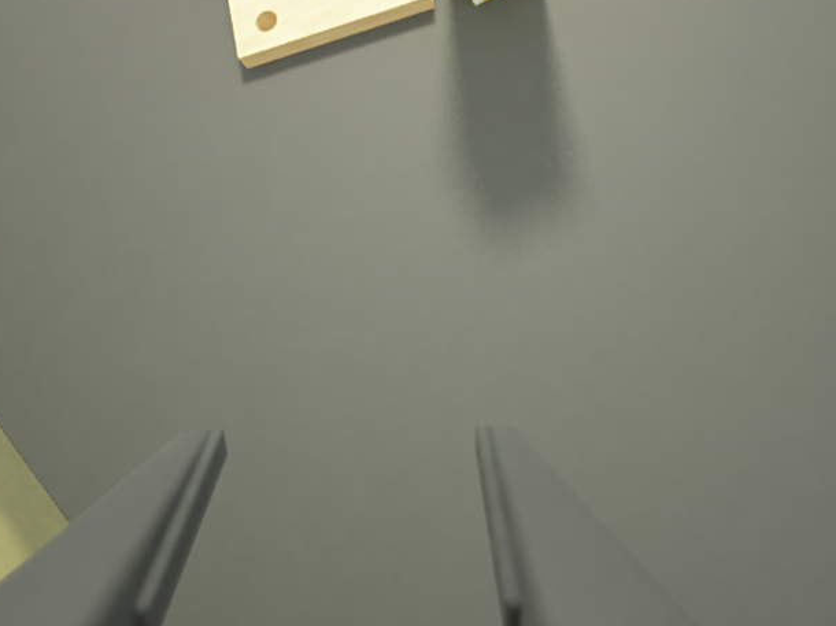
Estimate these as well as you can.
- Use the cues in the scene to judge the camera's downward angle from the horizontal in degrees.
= 77
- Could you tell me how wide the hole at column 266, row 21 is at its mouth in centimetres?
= 1.7
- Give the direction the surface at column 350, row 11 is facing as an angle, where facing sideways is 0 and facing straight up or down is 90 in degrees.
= 90
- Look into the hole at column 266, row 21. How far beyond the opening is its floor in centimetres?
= 1.3
